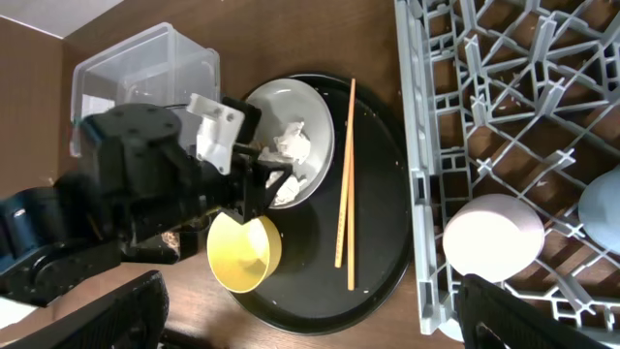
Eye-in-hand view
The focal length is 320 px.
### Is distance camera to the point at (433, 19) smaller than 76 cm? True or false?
True

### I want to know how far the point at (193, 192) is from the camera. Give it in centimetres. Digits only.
29.9

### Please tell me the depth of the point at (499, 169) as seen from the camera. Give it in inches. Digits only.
12.8

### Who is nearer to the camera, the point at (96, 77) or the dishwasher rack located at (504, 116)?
dishwasher rack located at (504, 116)

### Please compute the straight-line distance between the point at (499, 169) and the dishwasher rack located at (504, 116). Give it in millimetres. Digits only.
54

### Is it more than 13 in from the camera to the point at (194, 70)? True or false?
True

